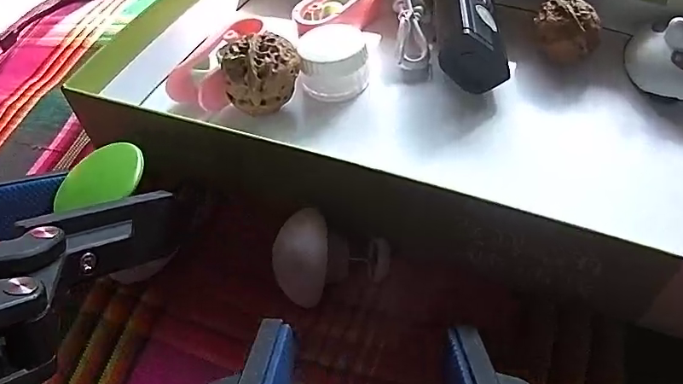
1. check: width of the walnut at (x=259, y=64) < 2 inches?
Yes
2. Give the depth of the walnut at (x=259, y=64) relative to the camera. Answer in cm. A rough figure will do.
17 centimeters
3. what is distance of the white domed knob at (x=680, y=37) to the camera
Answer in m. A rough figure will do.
0.17 meters
